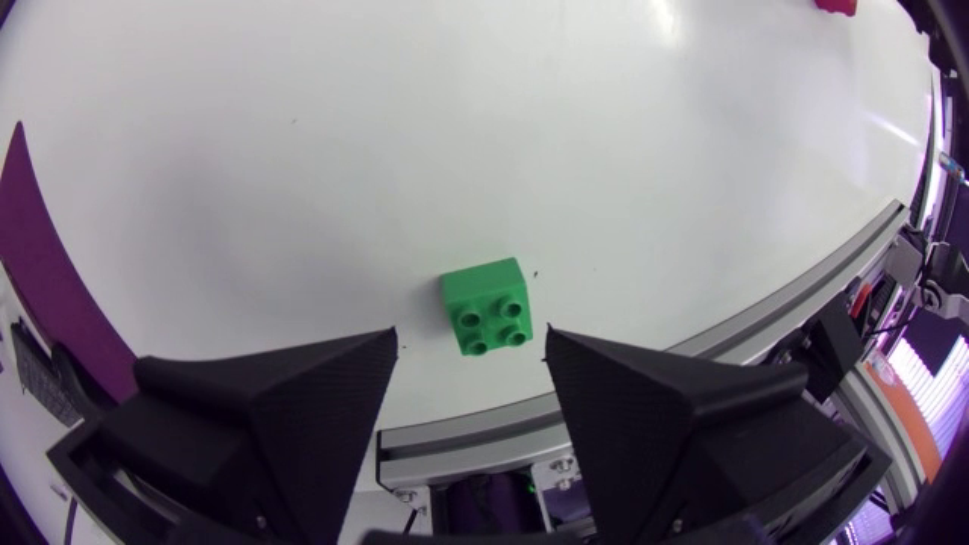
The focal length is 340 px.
How far should the jaws open to grab the green brick in centimetres? Just the number.
3.1

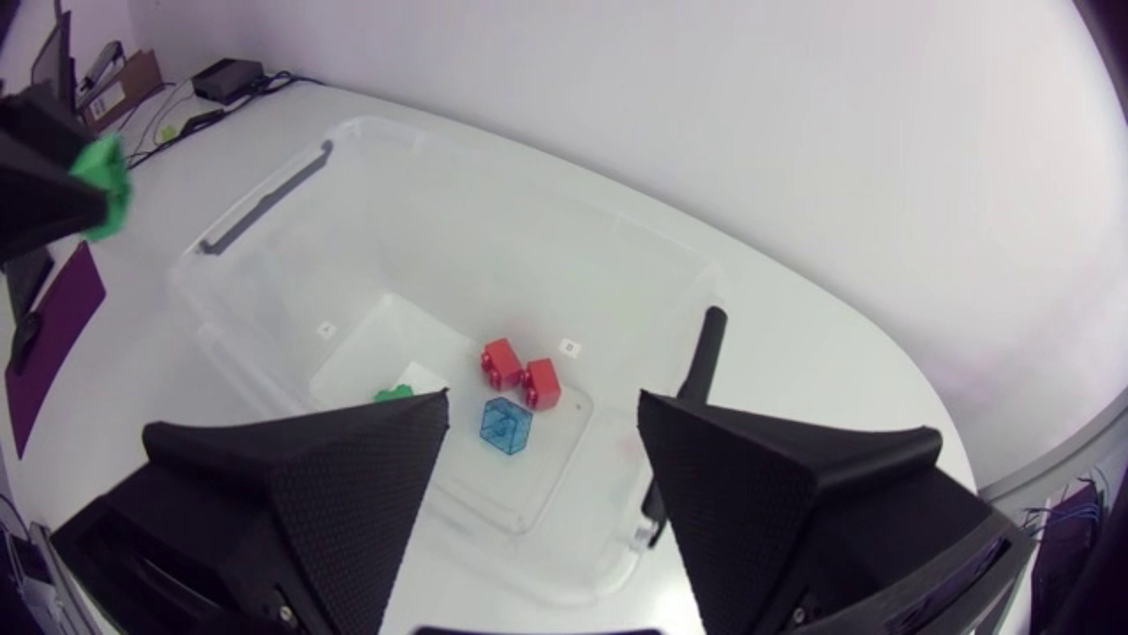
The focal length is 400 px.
How far should the jaws open to grab the small translucent blue brick in centimetres? Just the number.
3.6

